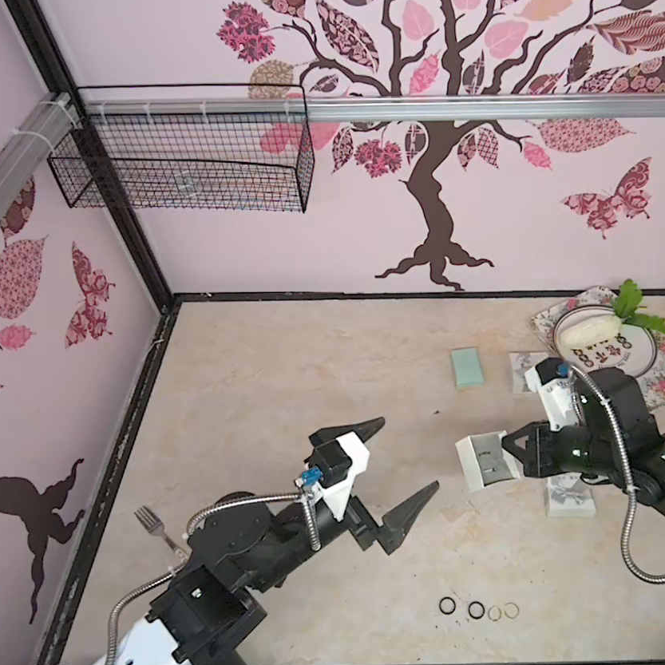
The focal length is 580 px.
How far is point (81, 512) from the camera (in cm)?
96.9
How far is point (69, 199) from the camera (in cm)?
87.4
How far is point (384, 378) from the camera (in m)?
1.10
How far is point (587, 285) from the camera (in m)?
1.22
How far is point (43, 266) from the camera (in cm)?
87.3
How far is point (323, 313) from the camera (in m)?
1.21
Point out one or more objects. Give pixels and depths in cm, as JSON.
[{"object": "mint green box lid", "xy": [467, 371], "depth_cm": 107.4}, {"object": "black wire basket", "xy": [209, 148], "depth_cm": 96.9}, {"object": "white toy radish", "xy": [626, 302], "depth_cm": 116.8}]
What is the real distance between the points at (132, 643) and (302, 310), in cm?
79.2
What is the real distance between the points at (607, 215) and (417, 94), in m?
0.45
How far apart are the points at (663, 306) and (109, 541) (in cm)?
111.4
